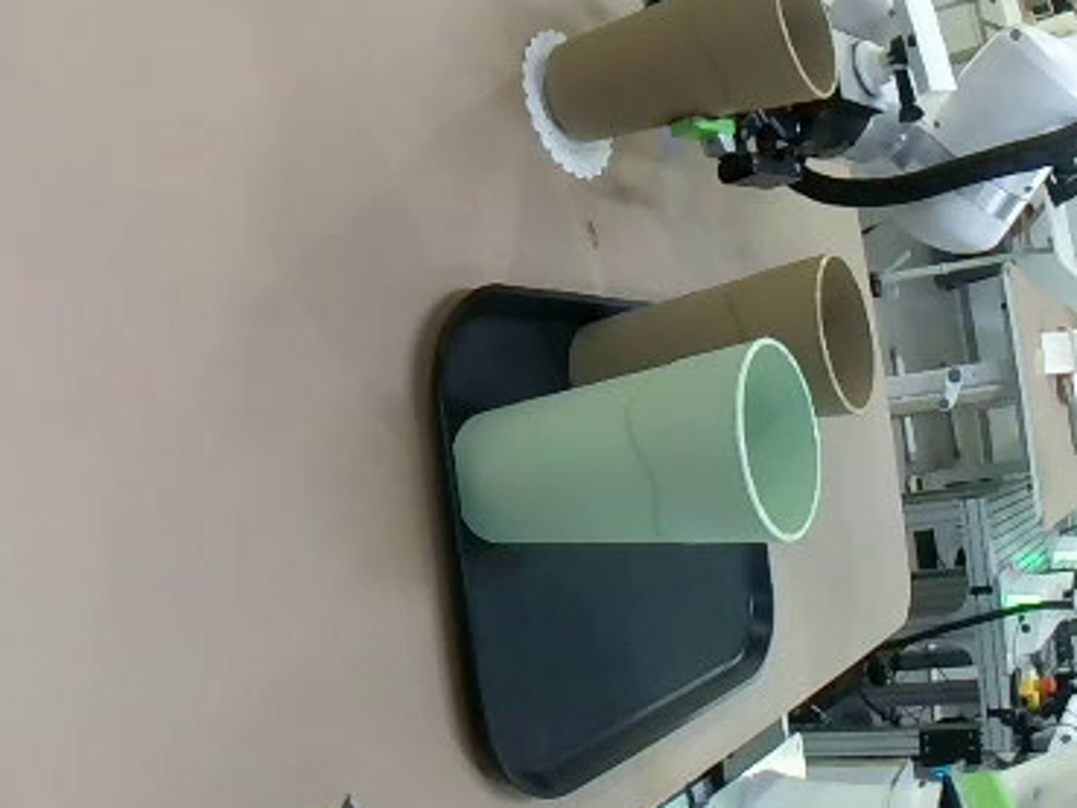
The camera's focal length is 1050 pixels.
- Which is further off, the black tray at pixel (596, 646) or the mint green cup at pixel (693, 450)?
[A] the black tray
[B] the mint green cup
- [A]
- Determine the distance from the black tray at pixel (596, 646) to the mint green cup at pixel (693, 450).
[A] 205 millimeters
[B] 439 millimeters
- [A]
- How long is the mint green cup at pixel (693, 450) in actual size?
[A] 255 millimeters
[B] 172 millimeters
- [B]
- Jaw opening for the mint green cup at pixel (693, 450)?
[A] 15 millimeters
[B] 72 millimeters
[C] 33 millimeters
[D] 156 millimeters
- [B]
